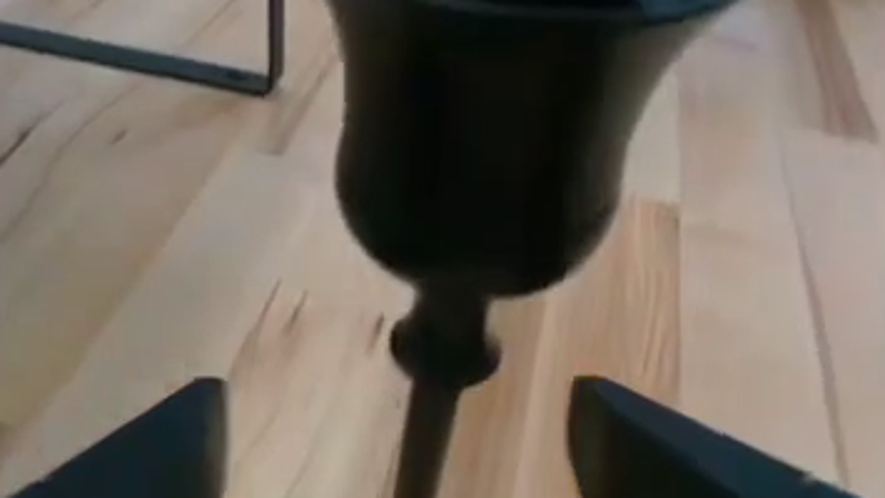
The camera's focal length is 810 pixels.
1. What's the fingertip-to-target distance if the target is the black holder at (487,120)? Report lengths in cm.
6.2
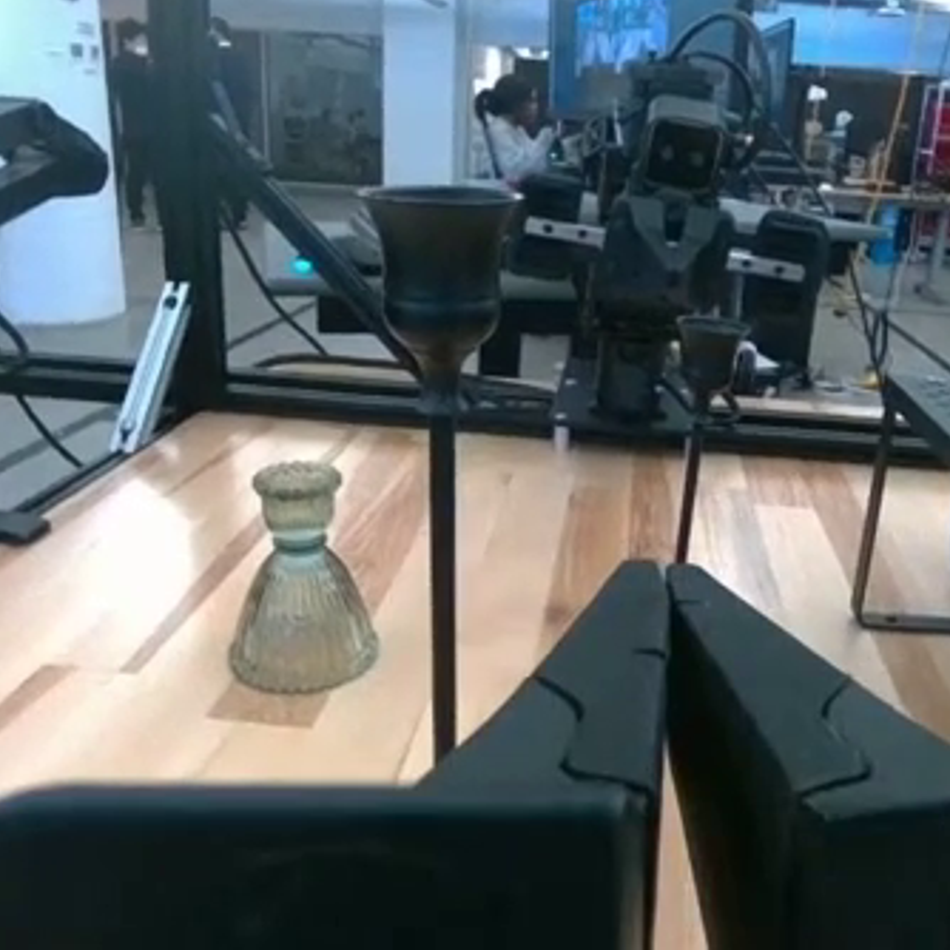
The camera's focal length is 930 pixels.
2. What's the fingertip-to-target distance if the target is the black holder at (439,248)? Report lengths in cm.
9.8
